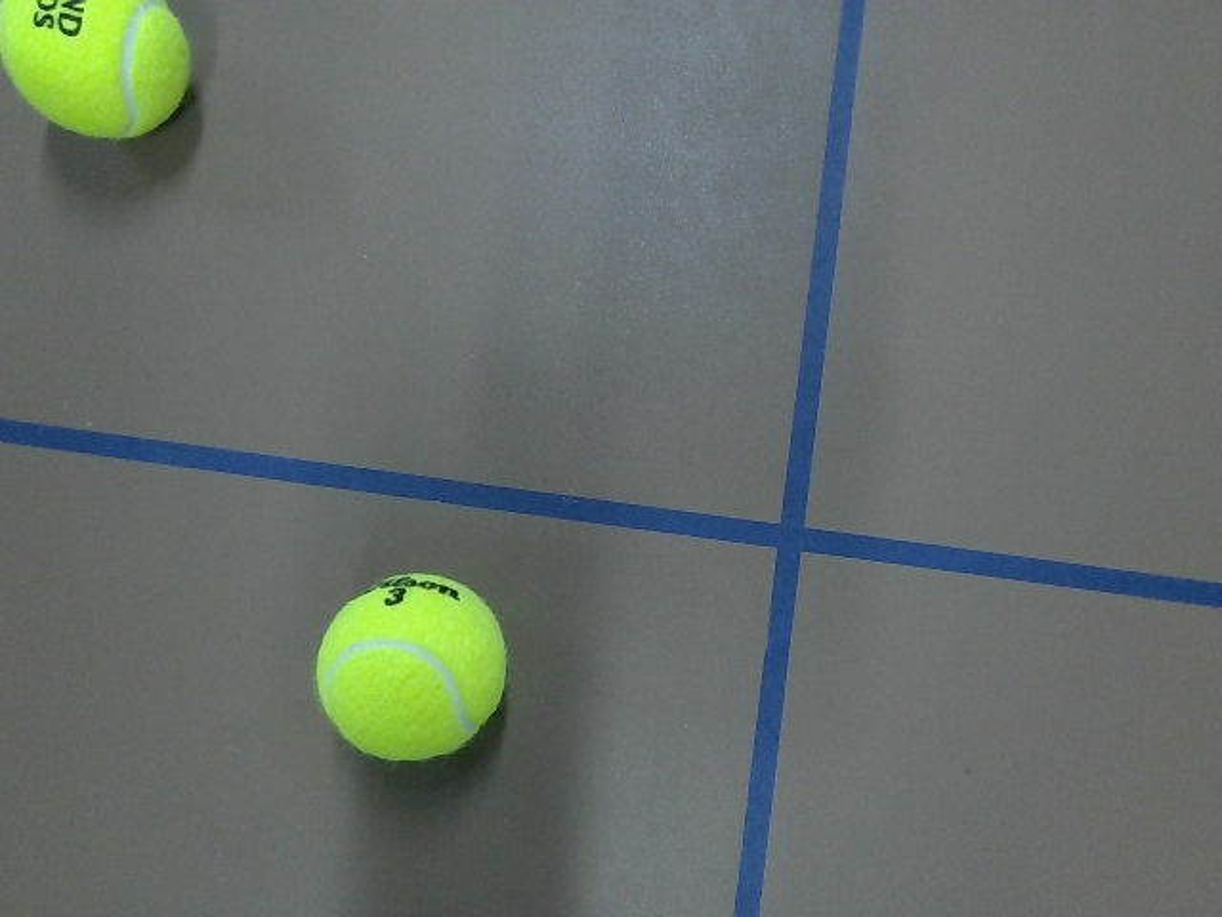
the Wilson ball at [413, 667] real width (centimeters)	6.8
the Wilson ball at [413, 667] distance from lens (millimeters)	303
